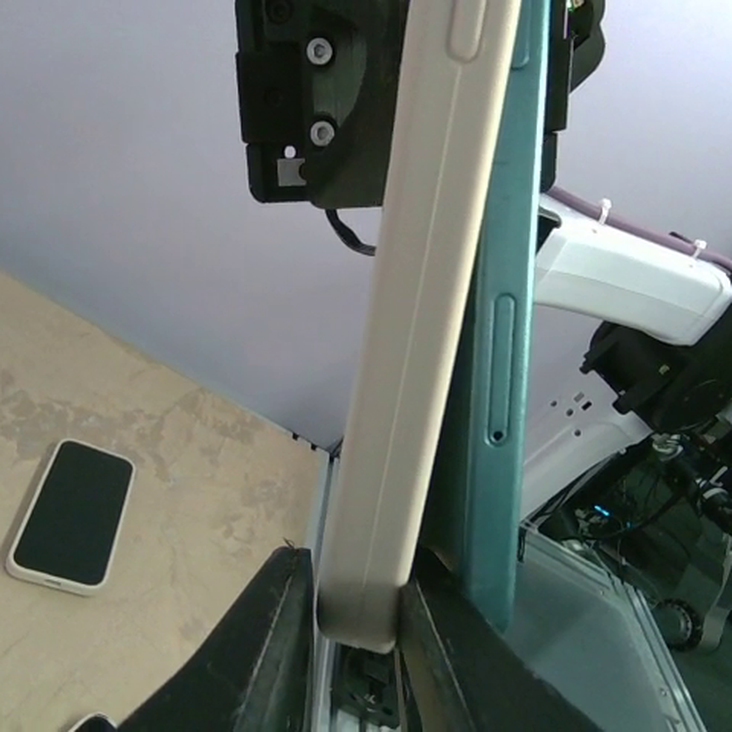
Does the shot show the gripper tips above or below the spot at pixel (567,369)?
below
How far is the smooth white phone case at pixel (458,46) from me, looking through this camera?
roughly 2.7 inches
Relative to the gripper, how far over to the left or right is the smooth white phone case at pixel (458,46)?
right: 0.5 inches
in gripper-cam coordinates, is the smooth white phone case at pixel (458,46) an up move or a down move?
up
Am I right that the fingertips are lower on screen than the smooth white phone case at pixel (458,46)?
yes
